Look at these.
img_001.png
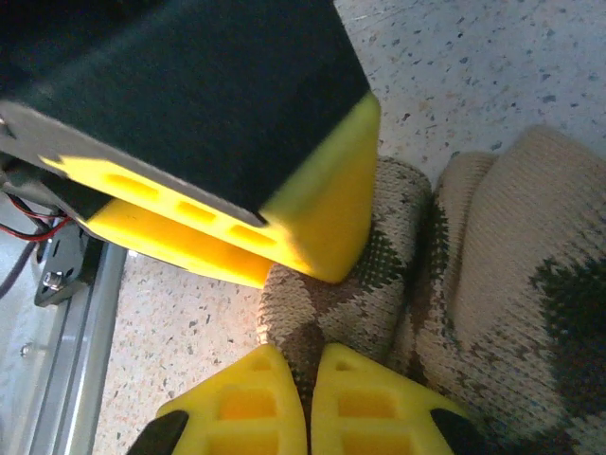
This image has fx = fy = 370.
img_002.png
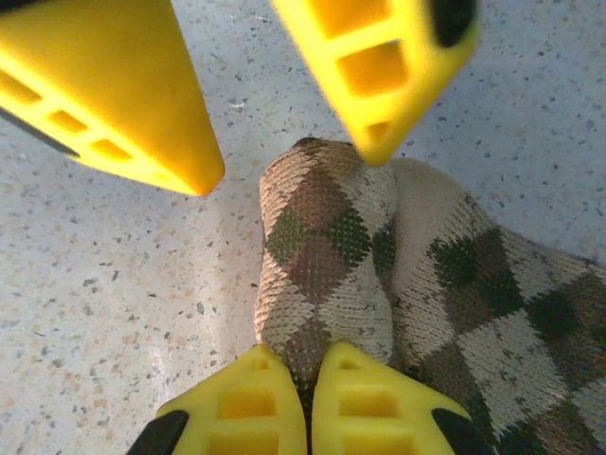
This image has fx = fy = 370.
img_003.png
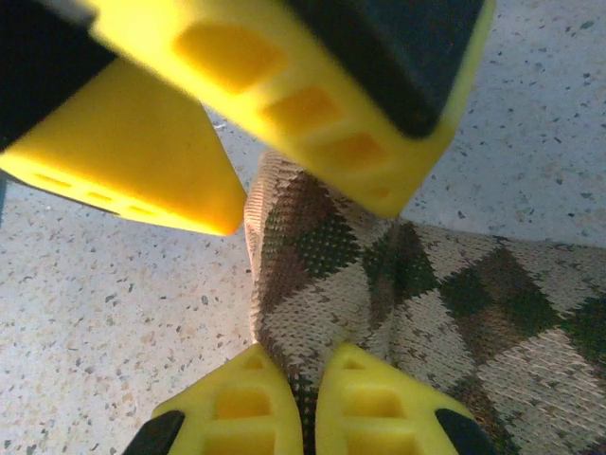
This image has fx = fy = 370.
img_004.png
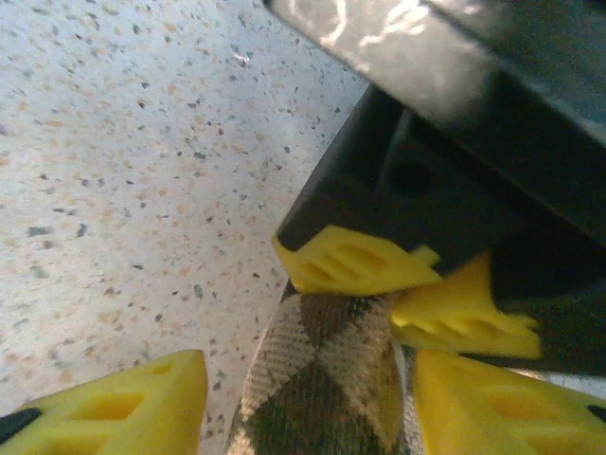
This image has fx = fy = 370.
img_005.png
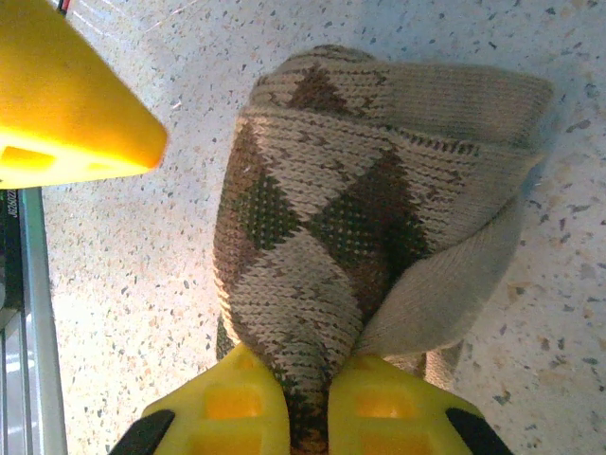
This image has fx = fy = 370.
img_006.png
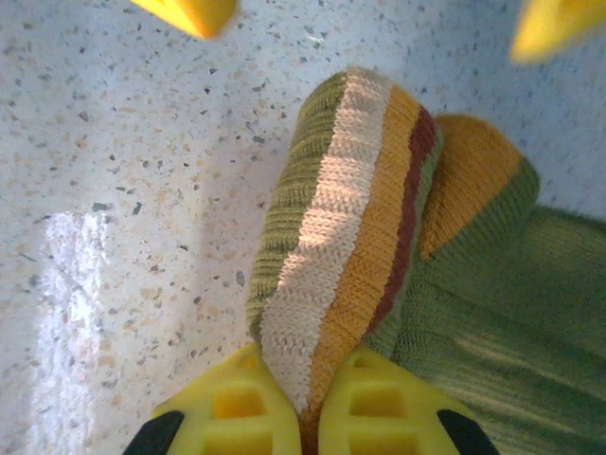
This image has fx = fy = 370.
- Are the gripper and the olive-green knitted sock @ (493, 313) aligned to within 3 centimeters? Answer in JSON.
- {"value": false}
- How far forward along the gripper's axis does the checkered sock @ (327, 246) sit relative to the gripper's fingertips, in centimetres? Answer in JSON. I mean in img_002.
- {"value_cm": 1.2}
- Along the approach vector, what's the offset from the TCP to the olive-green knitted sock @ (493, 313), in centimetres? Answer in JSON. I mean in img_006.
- {"value_cm": 2.5}
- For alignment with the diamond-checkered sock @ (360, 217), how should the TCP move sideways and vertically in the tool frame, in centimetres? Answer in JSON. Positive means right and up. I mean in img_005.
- {"right_cm": 1.0, "up_cm": 4.0}
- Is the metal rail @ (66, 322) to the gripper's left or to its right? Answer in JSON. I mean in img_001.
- {"value": "left"}
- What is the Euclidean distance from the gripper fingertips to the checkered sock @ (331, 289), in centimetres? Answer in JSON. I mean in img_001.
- {"value_cm": 2.1}
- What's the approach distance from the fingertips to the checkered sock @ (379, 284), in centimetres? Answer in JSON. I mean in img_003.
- {"value_cm": 1.6}
